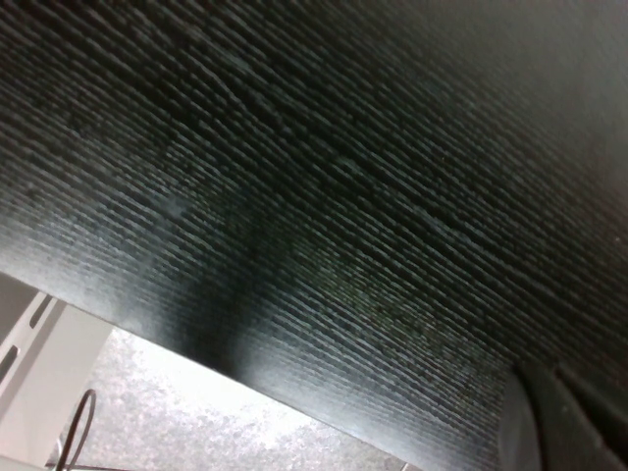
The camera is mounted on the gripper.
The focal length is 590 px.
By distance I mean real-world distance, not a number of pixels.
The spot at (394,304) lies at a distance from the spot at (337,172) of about 0.086 m.
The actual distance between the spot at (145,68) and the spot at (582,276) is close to 0.276 m.
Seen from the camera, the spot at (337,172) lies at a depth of 0.294 m.
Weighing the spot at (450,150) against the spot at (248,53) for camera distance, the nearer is the spot at (248,53).
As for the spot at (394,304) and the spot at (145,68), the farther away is the spot at (394,304).
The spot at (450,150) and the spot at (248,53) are 0.116 m apart.
